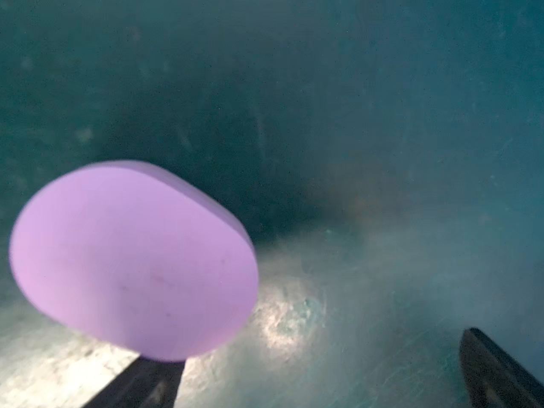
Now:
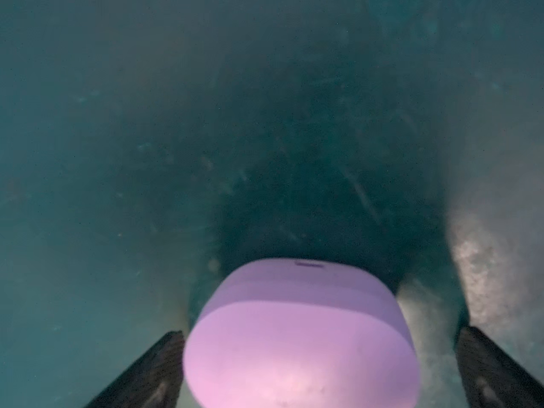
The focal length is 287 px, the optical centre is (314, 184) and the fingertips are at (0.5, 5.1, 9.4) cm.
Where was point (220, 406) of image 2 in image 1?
[39, 263]
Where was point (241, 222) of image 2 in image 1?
[141, 107]
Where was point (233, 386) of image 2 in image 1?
[75, 247]
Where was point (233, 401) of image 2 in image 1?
[62, 264]
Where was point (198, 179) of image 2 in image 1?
[117, 41]
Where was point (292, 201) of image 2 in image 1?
[200, 112]
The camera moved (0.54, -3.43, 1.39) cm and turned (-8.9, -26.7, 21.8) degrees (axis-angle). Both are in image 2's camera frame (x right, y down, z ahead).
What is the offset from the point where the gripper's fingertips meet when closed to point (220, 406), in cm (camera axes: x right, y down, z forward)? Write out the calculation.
Same point in image 1: (39, 263)
Lens distortion: small
Corrected for the turn = (39, 263) rotated by (8.9, 26.7, -21.8) degrees = (255, 254)
Shift in y = 254 - 406 = -152 px
Pixels from centre = 254 - 184 = 70 px
Depth = (focal length · move down - pixels from centre · move ahead) / shift = (287 · (-3.43) - 70 · 1.39) / (-152) = (-984.41 - 97.3) / (-152) = -1081.71 / (-152) = 7.1 cm
Right of the camera ≈ -2.3 cm
Down from the camera ≈ 5.1 cm
Offset = (right, down, depth) - fingertips = (-2.3, 5.1, 7.1) - (0.5, 5.1, 9.4) = (-2.8, 0.0, -2.3) cm
Would the fingertips close on that exact spot? maybe
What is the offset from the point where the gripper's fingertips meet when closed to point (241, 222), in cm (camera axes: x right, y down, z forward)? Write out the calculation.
Same point in image 1: (141, 107)
Lens distortion: small
Corrected for the turn = (141, 107) rotated by (8.9, 26.7, -21.8) degrees = (265, 113)
Shift in y = 113 - 222 = -109 px
Pixels from centre = 113 - 184 = -71 px
Depth = (focal length · move down - pixels from centre · move ahead) / shift = (287 · (-3.43) - (-71) · 1.39) / (-109) = (-984.41 - (-98.69)) / (-109) = -885.72 / (-109) = 8.1 cm
Right of the camera = (x - centre x) · depth / focal length = (241 - 314) · 8.1 / 287 = -2.1 cm
Down from the camera = (y - centre y) · depth / focal length = (222 - 184) · 8.1 / 287 = 1.1 cm
Offset = (right, down, depth) - fingertips = (-2.1, 1.1, 8.1) - (0.5, 5.1, 9.4) = (-2.6, -4.0, -1.3) cm
Would the fingertips close on that exact spot? no
